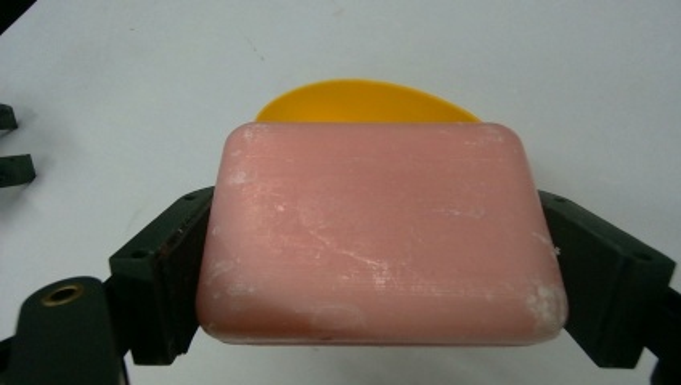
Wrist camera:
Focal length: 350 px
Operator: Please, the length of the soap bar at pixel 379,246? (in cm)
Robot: 6.8 centimeters
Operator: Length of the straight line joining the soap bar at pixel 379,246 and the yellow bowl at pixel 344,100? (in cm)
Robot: 12.5 centimeters
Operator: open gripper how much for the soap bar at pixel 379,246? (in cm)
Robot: 4.7 centimeters
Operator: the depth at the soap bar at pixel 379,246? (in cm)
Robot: 6.7 centimeters
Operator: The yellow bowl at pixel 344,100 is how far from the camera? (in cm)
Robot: 17.8 centimeters
